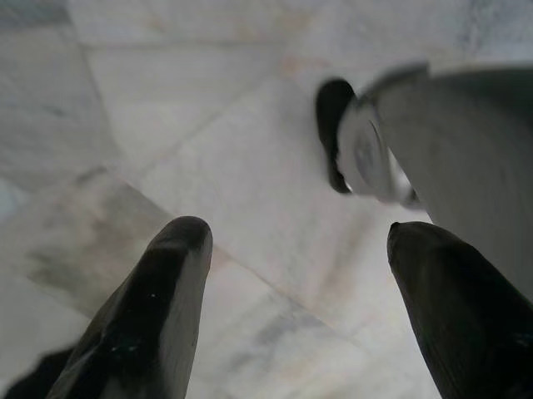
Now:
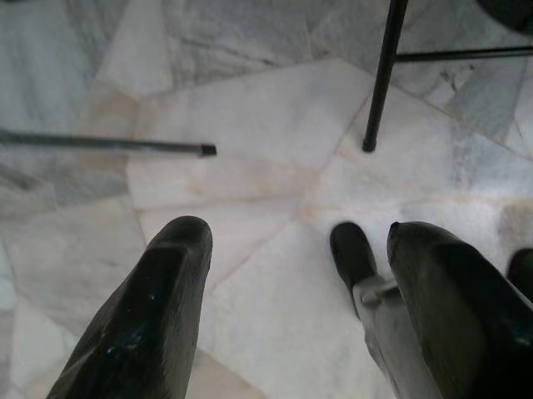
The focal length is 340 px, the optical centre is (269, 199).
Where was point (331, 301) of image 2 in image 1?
[305, 167]
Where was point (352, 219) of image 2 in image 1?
[343, 76]
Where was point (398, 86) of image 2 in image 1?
out of view
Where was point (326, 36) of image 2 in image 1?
out of view
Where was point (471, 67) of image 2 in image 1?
out of view
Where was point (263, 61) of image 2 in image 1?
out of view
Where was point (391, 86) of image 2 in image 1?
out of view
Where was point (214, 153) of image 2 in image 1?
out of view
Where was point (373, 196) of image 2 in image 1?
[368, 52]
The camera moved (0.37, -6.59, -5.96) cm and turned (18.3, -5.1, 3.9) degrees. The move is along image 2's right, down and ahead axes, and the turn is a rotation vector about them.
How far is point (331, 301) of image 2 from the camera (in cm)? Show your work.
Same point in image 1: (305, 167)
Lens distortion: small
Corrected for the turn = (305, 167) rotated by (-18.3, 5.1, -3.9) degrees = (339, 274)
Disparity in y = 274 - 301 = -27 px
Pixels from centre = 274 - 199 = 75 px
Depth = (focal length · move down - pixels from centre · move ahead) / disparity = (340 · (-6.59) - 75 · (-5.96)) / (-27) = (-2240.6 - (-447)) / (-27) = -1793.6 / (-27) = 66.4 cm
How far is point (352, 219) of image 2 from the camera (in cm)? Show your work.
Same point in image 1: (343, 76)
Lens distortion: small
Corrected for the turn = (343, 76) rotated by (-18.3, 5.1, -3.9) degrees = (365, 183)
Disparity in y = 183 - 219 = -36 px
Pixels from centre = 183 - 199 = -16 px
Depth = (focal length · move down - pixels from centre · move ahead) / disparity = (340 · (-6.59) - (-16) · (-5.96)) / (-36) = (-2240.6 - 95.36) / (-36) = -2335.96 / (-36) = 64.9 cm
